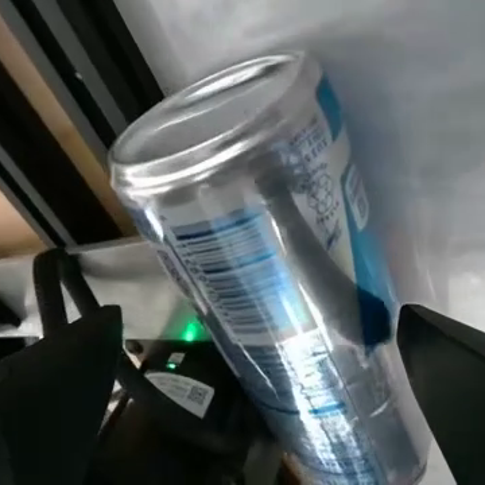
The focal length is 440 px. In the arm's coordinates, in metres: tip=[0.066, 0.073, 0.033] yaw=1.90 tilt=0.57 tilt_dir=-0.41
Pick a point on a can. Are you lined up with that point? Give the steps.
Can: at (255, 324)
Where the gripper would land: (303, 213)
Error right in the picture ≈ 0.002 m
Error up in the picture ≈ 0.008 m (measured in the arm's xy plane; from this camera angle, the point appears below the landing spot)
Picture right, in the arm's axes = (cos(yaw), sin(yaw)) = (cos(1.90), sin(1.90)) = (-0.323, 0.946)
Picture up, in the arm's axes = (-sin(yaw), cos(yaw)) = (-0.946, -0.323)
Move = error right × picture right + error up × picture up = 0.002 × (-0.323, 0.946) + 0.008 × (-0.946, -0.323) = (-0.008, -0.001) m
New position = tip + move = (0.066, 0.073) + (-0.008, -0.001) = (0.058, 0.072) m
Length of the move = √((-0.008)² + (-0.001)²) = 0.008 m
Lined up (within 0.02 m)? 0.008 < 0.02, so yes
